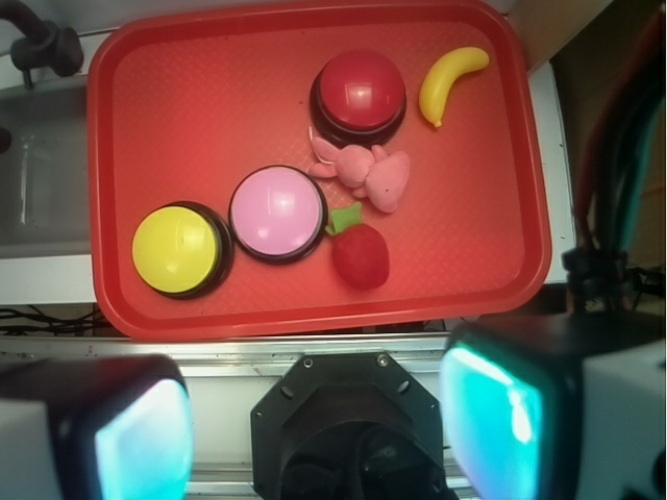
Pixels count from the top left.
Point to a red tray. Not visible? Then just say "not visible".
(460, 125)
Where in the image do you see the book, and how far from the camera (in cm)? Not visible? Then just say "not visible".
not visible
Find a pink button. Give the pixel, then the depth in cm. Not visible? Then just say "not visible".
(276, 210), 28cm
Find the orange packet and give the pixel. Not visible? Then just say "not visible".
not visible
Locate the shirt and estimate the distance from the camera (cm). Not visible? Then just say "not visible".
not visible
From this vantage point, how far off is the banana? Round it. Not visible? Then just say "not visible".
30cm
